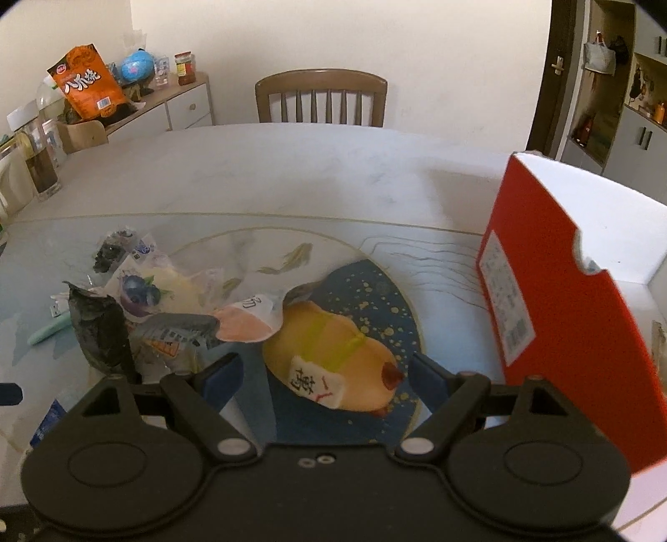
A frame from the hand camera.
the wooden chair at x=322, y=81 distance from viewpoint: 35.5 inches
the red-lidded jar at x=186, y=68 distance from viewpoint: 34.2 inches
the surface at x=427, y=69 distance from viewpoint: 34.0 inches
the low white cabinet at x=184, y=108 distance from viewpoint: 34.6 inches
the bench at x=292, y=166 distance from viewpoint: 15.1 inches
